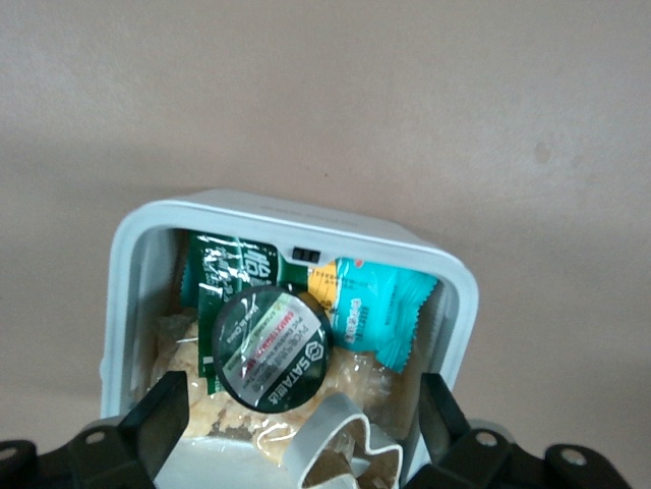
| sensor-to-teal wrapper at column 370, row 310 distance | 171 millimeters |
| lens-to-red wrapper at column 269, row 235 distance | No red wrapper in view |
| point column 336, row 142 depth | 262 millimeters |
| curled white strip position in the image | column 336, row 444 |
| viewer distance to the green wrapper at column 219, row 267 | 174 millimeters |
